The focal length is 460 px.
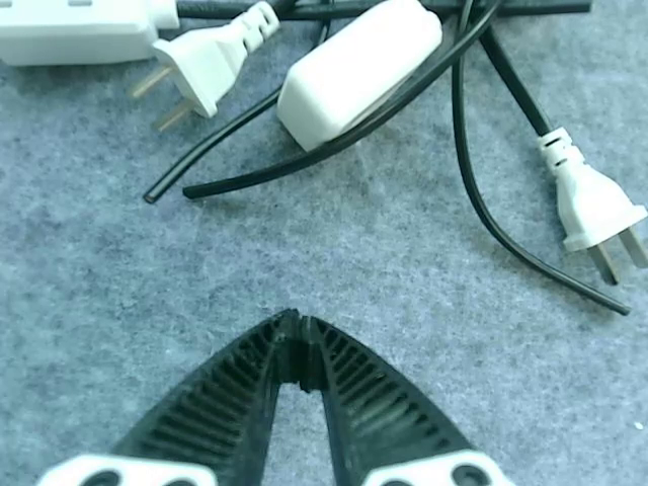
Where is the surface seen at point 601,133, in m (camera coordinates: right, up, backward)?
(0.095, 0.041, -0.168)

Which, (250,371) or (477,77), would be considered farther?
(477,77)

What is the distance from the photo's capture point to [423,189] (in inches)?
6.14

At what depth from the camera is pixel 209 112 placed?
146mm

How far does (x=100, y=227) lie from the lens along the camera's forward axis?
144 mm

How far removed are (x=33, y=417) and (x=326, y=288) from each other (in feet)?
0.308

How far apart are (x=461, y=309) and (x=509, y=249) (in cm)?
2.6

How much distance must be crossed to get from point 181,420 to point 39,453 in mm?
79

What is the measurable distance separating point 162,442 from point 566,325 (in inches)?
5.05

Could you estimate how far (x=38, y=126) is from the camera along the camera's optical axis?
0.481 feet

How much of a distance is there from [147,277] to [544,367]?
0.427 feet

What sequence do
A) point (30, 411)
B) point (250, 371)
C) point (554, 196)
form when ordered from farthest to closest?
1. point (554, 196)
2. point (30, 411)
3. point (250, 371)

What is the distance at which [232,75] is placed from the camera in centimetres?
14.9

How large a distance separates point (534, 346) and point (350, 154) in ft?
0.289

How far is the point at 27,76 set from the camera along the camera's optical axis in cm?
15.1

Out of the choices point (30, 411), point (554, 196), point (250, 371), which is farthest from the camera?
point (554, 196)

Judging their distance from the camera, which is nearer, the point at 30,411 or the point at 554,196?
the point at 30,411

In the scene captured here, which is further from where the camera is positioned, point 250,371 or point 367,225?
point 367,225

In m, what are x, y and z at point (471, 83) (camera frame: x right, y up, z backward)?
(0.047, 0.058, -0.166)

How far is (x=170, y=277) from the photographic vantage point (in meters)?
0.143

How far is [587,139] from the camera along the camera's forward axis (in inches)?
6.58

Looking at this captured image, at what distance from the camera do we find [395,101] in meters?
0.133

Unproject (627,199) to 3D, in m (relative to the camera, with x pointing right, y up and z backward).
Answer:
(0.094, 0.014, -0.151)
